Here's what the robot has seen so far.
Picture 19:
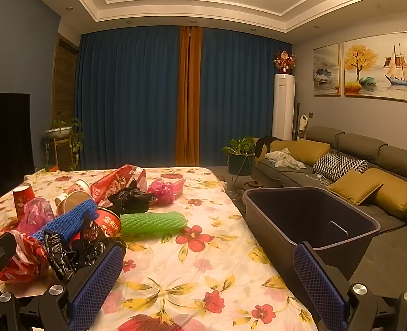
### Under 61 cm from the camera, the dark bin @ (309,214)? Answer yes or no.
Yes.

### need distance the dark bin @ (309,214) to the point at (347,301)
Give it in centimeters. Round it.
The distance is about 46 cm.

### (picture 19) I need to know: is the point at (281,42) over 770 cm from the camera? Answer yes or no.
No.

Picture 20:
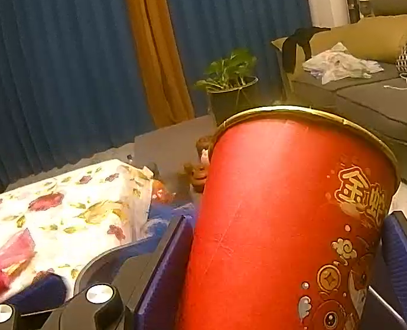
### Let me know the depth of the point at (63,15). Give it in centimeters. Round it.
Maybe 273 cm.

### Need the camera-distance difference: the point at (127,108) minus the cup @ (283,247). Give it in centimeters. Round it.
Estimated 298 cm.

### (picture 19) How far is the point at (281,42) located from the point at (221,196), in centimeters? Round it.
Close to 370 cm.

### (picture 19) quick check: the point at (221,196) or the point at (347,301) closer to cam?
The point at (347,301) is closer.

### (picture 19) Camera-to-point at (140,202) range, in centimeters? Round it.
That's 38 cm.

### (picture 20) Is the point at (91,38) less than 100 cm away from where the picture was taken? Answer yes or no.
No.

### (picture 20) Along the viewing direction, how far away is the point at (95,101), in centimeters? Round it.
About 301 cm.

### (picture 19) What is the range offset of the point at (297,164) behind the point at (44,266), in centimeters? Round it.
Around 206 cm, I think.

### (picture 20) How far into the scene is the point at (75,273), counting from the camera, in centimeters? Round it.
Around 38 cm.

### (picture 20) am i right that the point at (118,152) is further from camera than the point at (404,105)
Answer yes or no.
Yes.

